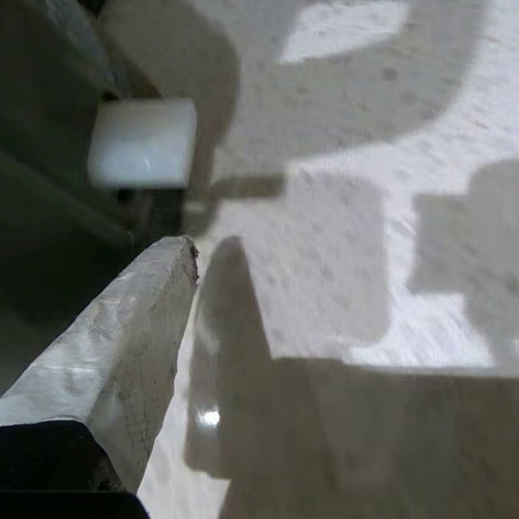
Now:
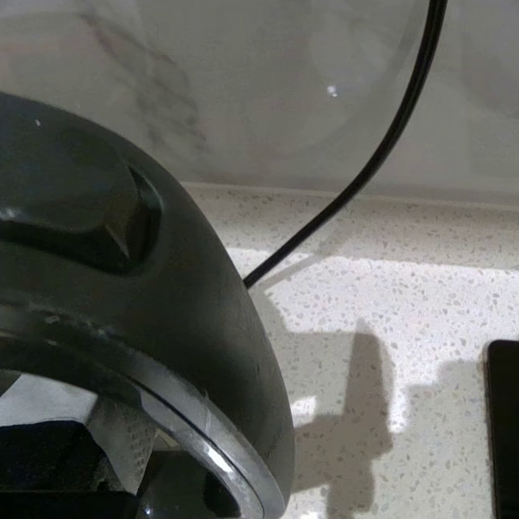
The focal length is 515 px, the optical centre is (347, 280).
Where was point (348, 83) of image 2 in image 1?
out of view
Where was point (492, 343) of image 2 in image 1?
out of view
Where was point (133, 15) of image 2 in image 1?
out of view
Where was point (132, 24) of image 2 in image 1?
out of view
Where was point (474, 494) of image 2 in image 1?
out of view
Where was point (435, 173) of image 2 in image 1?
out of view
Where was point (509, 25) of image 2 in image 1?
out of view
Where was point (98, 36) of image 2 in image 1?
out of view
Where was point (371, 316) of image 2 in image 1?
out of view
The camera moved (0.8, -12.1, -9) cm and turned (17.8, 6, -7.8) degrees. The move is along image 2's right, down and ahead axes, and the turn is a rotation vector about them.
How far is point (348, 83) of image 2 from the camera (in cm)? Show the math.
In image 1: out of view, so can't triangulate
Estimated depth: about 24.5 cm
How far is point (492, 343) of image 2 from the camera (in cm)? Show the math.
In image 1: out of view, so can't triangulate
Estimated depth: about 30.2 cm
